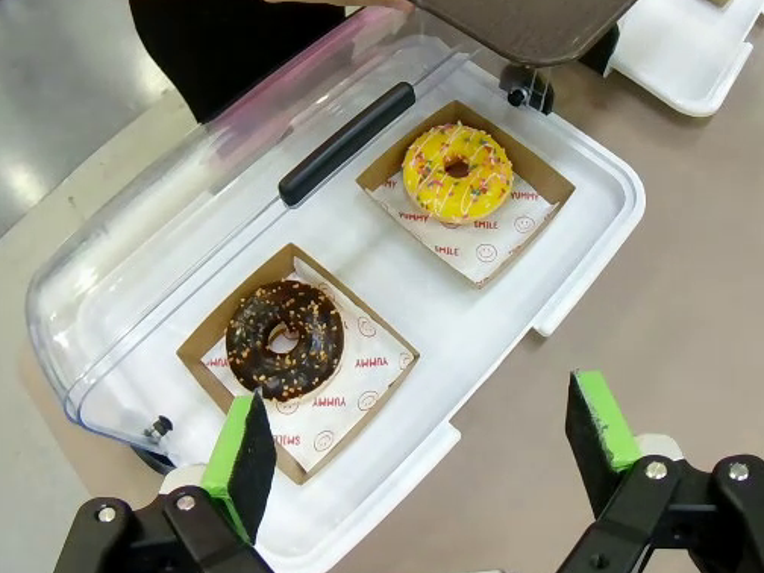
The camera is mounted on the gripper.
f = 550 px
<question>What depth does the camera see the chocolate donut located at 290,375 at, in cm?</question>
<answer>38.4 centimetres.</answer>
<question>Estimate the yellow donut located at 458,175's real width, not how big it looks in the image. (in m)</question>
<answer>0.090 metres.</answer>
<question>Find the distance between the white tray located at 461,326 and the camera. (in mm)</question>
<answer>431 millimetres.</answer>
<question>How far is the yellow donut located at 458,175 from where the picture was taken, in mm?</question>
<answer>468 millimetres.</answer>
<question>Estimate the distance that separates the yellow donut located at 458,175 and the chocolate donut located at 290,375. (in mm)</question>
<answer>217 millimetres.</answer>
